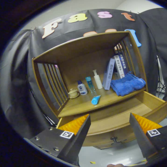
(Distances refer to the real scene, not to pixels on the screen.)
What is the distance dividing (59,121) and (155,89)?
1.23 metres

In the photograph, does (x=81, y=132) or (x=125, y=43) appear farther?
(x=125, y=43)

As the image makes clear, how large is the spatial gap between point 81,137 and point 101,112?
41.5 centimetres

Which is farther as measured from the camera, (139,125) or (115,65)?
(115,65)

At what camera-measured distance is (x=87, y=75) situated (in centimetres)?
66.5

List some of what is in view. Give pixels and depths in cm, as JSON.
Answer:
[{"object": "shelf", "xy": [80, 105], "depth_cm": 42.7}, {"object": "drawer", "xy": [122, 113], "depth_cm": 35.2}, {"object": "saucer", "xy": [75, 97], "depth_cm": 60.2}]

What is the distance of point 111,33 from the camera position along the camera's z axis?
290mm

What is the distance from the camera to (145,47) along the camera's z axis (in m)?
0.56

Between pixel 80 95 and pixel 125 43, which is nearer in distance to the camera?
pixel 125 43

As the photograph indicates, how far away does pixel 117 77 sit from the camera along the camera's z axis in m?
0.55

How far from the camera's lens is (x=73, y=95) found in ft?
1.97

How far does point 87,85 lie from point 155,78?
2.964 ft

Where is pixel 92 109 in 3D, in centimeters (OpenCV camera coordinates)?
(3.6, 14.4, 34.9)

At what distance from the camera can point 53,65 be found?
587mm

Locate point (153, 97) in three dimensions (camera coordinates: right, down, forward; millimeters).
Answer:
(315, 73, 237)

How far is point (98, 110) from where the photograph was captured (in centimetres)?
48.8

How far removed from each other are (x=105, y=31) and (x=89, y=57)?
0.40 meters

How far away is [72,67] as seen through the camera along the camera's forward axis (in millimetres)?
668
